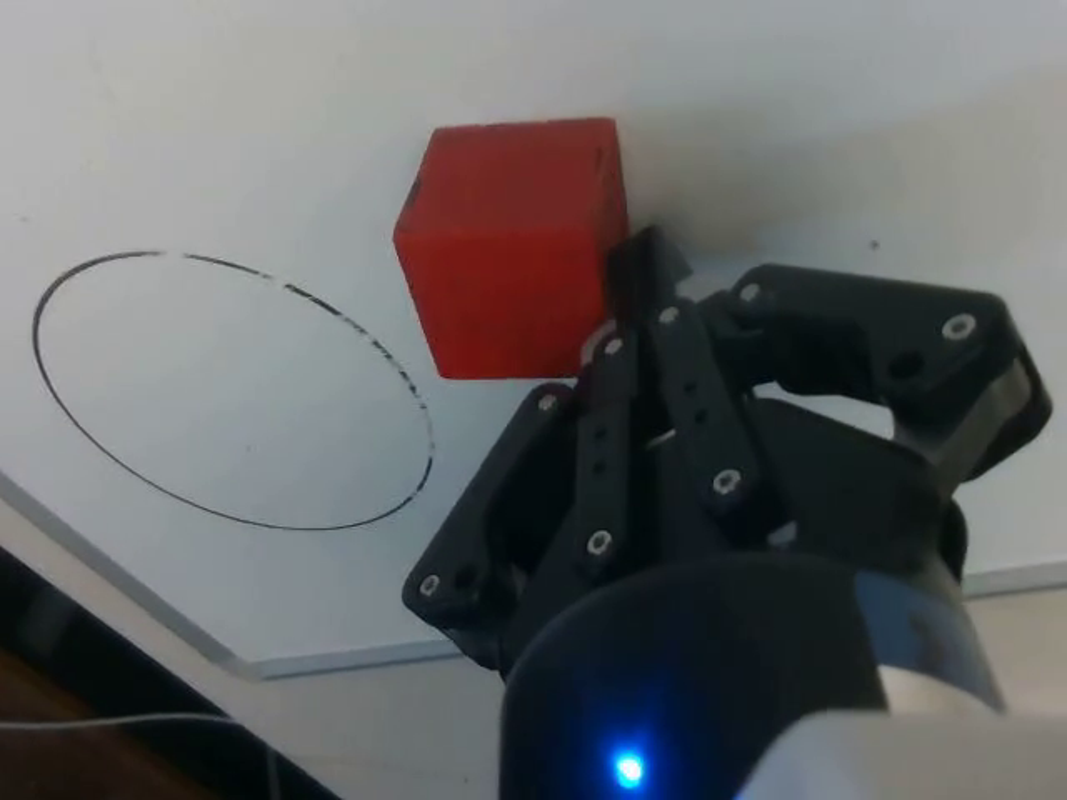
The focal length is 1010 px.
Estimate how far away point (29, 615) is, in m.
0.66
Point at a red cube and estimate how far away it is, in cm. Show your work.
Pixel: (512, 217)
Edge pixels: (398, 258), (613, 245)
Size in the image = √((613 − 398)² + (258 − 245)²) = 215 px
Actual size ≈ 5.4 cm
Depth = focal length × actual size / size in the image = 1010 × 5.4 / 215 = 25.4 cm
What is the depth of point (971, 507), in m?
0.36
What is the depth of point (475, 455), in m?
0.38
